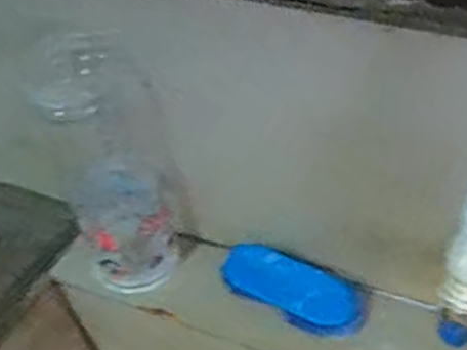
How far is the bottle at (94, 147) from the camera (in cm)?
66.1
